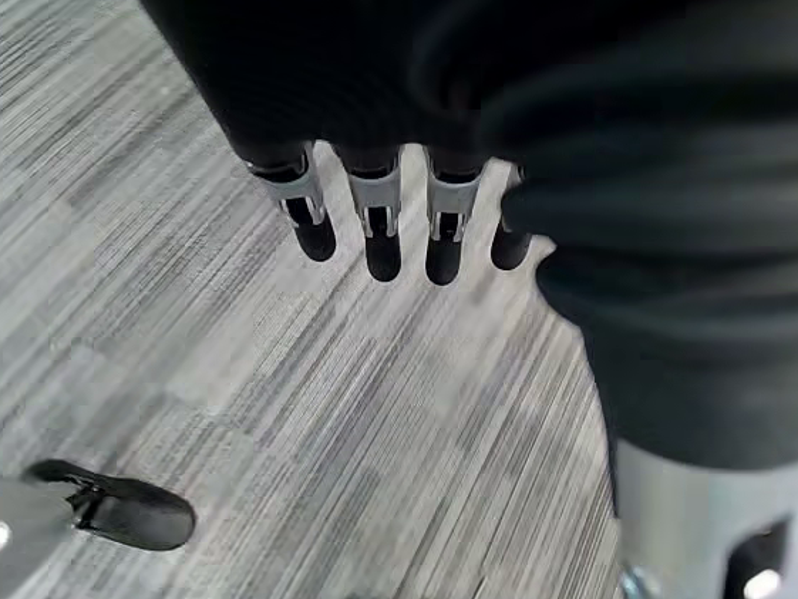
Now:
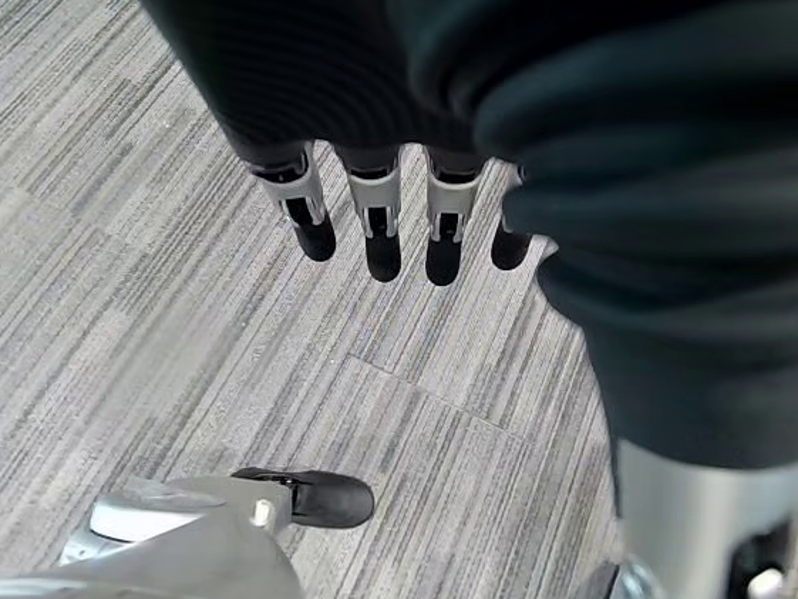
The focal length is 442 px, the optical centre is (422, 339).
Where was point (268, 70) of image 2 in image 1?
on the gripper
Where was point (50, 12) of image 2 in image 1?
out of view
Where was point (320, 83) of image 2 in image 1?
on the gripper
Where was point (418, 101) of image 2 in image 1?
on the gripper
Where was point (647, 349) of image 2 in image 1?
on the gripper
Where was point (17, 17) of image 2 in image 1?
out of view
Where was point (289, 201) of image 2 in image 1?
on the gripper
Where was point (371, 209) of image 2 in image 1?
on the gripper
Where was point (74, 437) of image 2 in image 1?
out of view
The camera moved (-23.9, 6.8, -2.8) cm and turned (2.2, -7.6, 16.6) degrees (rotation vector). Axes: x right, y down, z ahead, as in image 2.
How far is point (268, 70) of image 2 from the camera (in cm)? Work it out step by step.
In image 1: it moves with the camera, so can't triangulate
Depth ≈ 7.6 cm
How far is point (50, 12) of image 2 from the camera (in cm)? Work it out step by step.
In image 1: out of view, so can't triangulate
Depth ≈ 67.2 cm
